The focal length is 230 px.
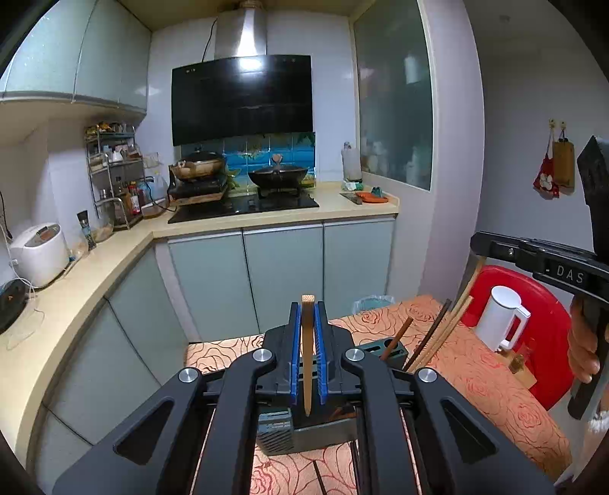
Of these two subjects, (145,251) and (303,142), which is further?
(303,142)

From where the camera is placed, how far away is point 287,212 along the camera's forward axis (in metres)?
1.045

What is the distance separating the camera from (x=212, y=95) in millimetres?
1064

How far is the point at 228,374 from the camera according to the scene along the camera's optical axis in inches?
2.66

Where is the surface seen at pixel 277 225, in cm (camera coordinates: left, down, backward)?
(11.8, -12.1, -104.0)

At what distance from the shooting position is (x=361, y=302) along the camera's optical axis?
4.104 ft

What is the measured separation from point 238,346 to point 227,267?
64.2 cm

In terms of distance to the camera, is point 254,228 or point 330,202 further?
point 330,202

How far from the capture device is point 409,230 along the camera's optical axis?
3.382 feet

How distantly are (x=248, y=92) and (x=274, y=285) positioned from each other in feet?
3.620

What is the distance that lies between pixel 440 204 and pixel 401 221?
274 millimetres

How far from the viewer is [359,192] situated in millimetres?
1275

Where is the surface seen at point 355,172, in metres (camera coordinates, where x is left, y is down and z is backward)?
(-0.338, -0.523, -1.450)

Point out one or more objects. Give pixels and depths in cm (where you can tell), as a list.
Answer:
- dark utensil holder (305, 434): 22.5 cm
- curved counter (76, 282)
- white jug (499, 320): 57.4 cm
- red stool (541, 301)
- rose-patterned table (476, 377): 33.7 cm
- pale chopstick (470, 282)

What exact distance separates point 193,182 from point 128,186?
1.551 feet

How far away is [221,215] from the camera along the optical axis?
1033 millimetres

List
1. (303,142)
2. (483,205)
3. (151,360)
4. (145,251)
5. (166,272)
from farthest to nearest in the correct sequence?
(483,205)
(303,142)
(166,272)
(145,251)
(151,360)

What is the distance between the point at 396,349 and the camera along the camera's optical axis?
10.36 inches
